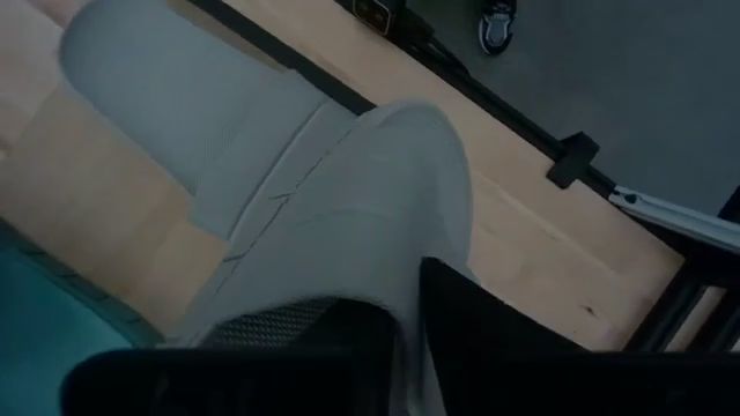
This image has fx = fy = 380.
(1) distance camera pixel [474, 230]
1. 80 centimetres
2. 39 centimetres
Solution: 2
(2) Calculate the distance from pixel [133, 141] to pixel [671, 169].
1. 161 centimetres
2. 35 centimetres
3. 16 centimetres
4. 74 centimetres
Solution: 1
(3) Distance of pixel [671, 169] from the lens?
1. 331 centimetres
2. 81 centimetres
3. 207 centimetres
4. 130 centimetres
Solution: 4
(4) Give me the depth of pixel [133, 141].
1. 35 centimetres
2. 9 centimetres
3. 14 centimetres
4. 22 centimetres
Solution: 4
